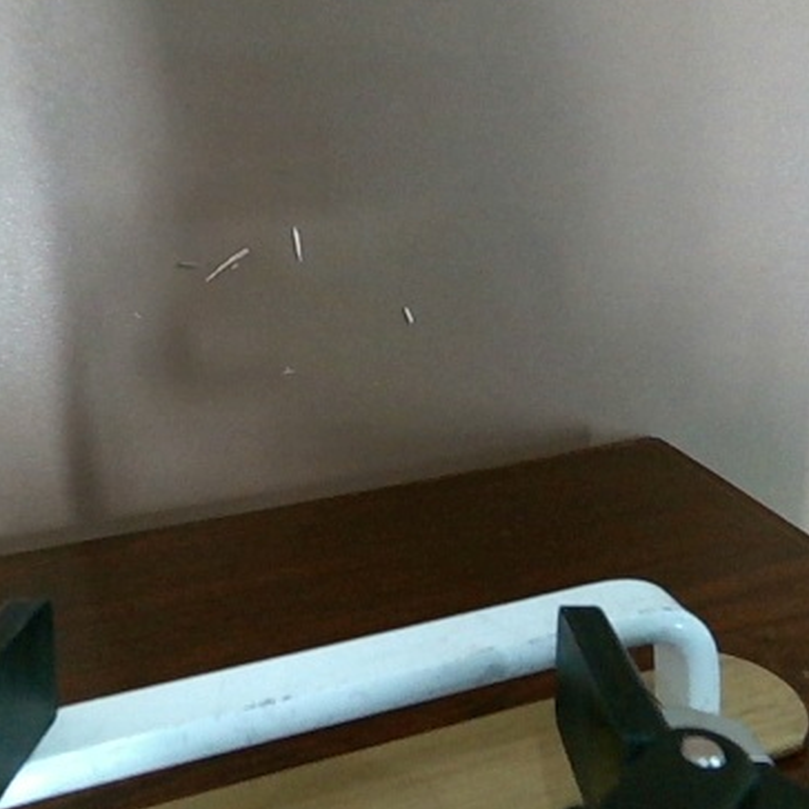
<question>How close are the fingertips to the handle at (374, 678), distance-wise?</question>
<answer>18 millimeters</answer>
